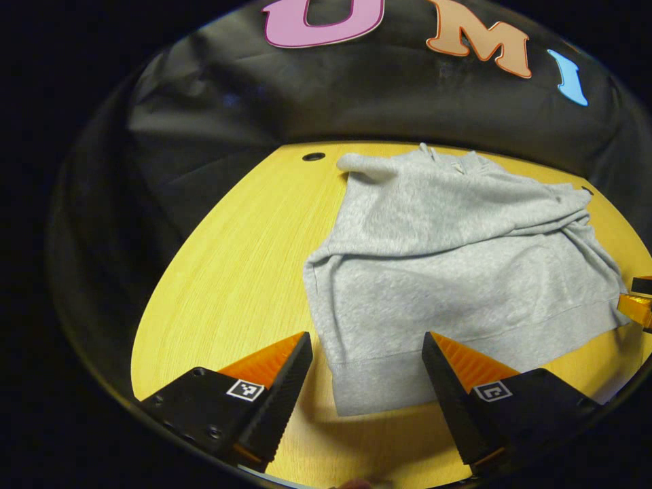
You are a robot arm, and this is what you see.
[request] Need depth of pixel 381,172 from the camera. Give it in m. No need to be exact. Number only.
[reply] 0.23
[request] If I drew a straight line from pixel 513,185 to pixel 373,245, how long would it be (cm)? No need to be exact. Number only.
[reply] 21
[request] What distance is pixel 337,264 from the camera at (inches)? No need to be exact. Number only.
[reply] 8
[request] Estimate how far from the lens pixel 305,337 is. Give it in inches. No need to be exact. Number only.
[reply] 5
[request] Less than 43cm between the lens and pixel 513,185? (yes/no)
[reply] Yes
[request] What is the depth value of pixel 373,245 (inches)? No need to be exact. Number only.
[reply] 8
